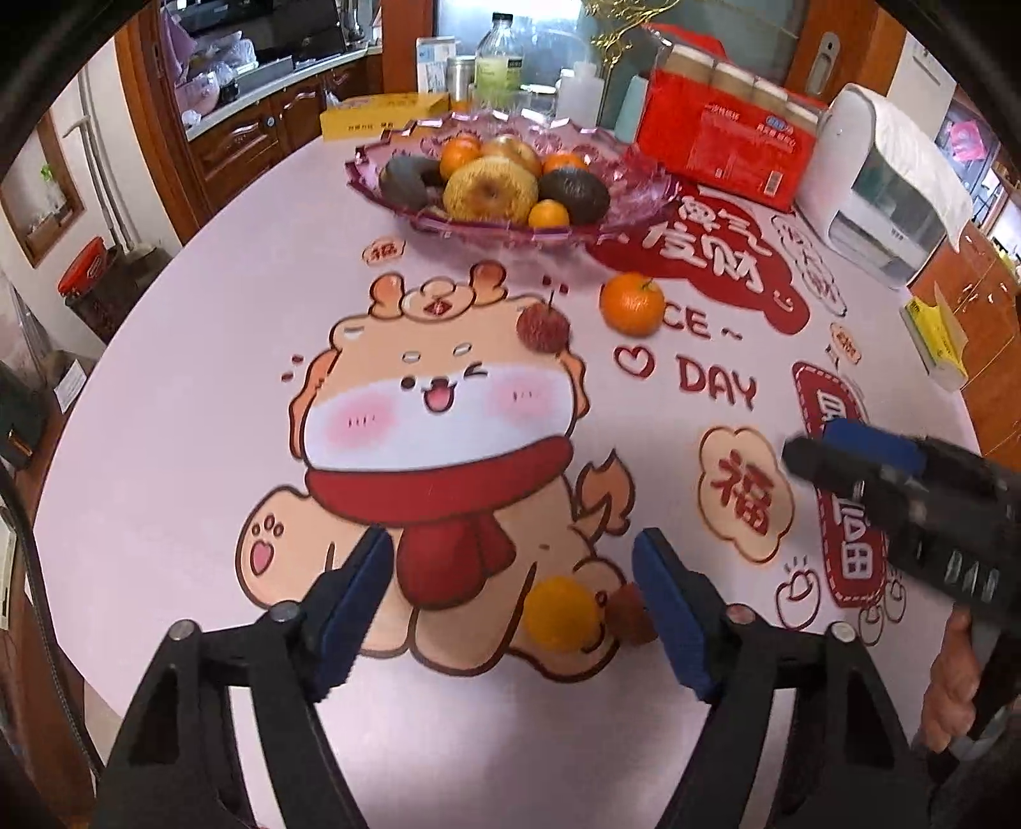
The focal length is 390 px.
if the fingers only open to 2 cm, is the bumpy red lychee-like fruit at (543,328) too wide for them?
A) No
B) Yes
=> B)
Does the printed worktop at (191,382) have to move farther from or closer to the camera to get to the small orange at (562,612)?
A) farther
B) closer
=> B)
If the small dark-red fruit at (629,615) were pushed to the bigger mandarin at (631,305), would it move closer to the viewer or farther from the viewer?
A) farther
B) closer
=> A)
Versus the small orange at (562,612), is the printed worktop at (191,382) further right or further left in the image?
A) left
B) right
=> A)
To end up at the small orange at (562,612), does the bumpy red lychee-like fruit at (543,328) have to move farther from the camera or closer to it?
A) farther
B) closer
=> B)
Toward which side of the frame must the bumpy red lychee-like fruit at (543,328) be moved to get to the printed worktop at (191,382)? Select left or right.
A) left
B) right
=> A)
